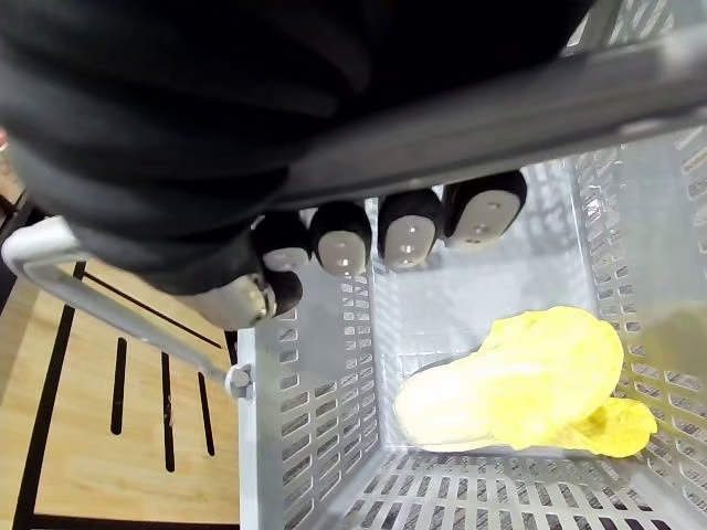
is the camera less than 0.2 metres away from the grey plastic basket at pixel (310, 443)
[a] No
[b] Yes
[a] No
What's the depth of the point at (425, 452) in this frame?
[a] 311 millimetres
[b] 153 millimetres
[a] 311 millimetres
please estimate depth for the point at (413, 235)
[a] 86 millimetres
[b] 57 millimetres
[a] 86 millimetres
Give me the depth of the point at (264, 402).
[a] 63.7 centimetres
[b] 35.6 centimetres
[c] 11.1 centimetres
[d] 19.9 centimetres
[d] 19.9 centimetres
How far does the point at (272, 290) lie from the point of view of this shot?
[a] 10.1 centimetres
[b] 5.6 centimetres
[a] 10.1 centimetres
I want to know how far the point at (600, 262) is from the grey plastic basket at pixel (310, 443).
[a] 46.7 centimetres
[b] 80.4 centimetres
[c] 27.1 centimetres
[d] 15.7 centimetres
[c] 27.1 centimetres
